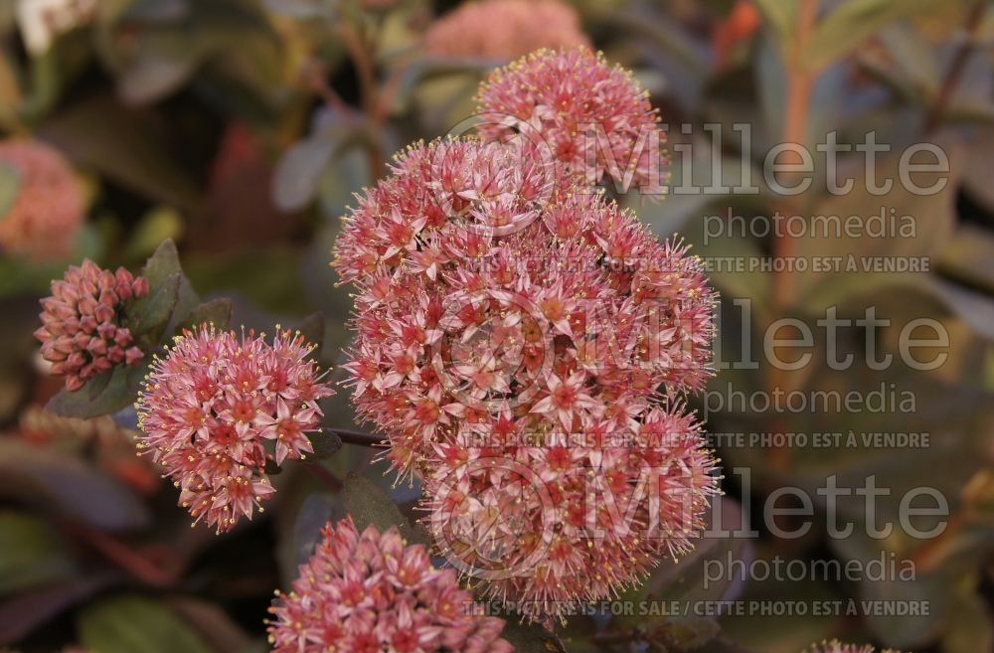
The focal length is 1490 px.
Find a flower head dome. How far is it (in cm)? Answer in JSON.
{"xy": [524, 343], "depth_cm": 28.5}
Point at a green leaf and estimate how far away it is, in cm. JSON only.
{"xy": [890, 241], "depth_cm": 45.4}
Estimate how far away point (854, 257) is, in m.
0.45
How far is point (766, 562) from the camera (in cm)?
42.9
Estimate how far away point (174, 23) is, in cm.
53.3
